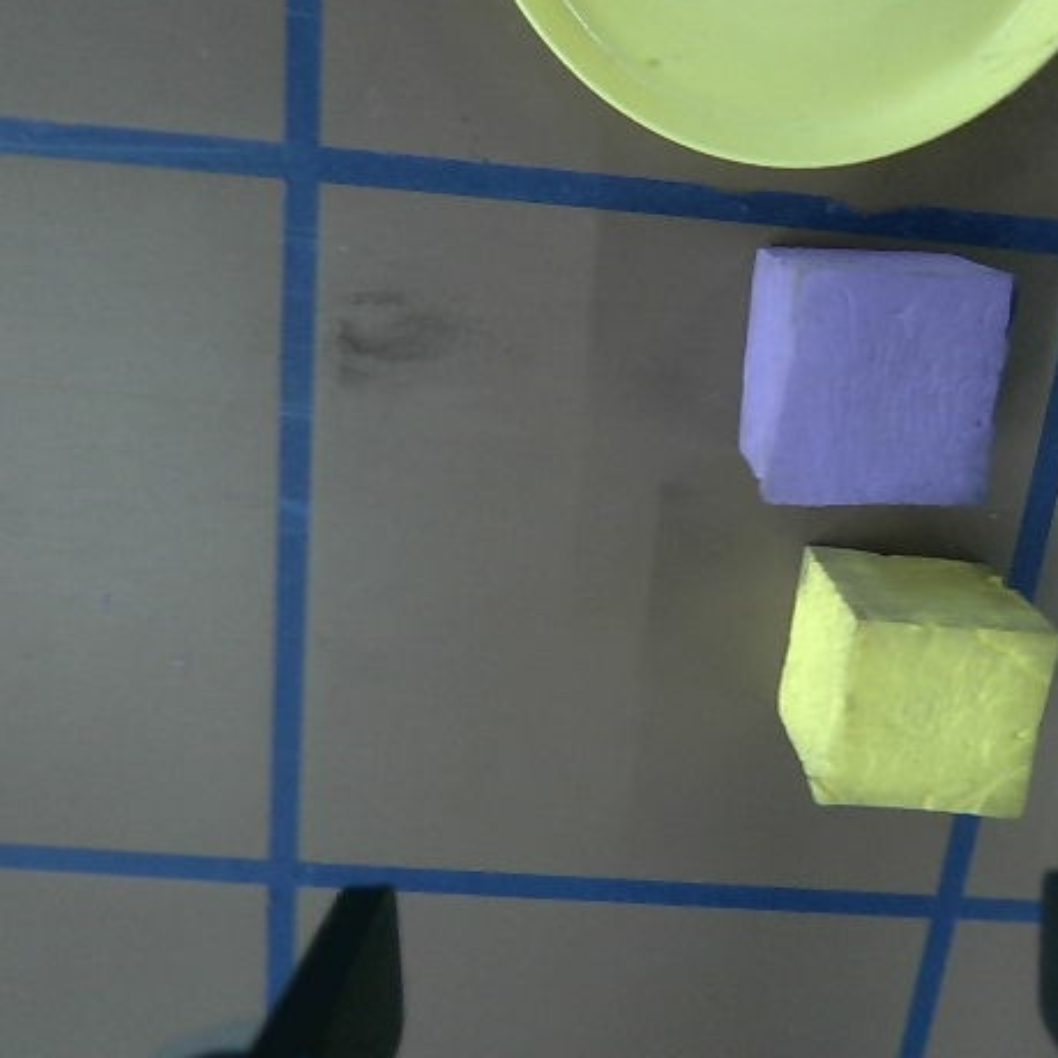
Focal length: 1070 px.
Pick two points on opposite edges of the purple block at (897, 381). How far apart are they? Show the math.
Physical span ~ 7.1 cm
Edges: (744, 370), (997, 389)
Apparent span = sqrt((997 - 744)**2 + (389 - 370)**2) = 254 px
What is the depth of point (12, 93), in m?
0.29
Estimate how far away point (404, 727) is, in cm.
35.7
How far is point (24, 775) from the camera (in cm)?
35.6
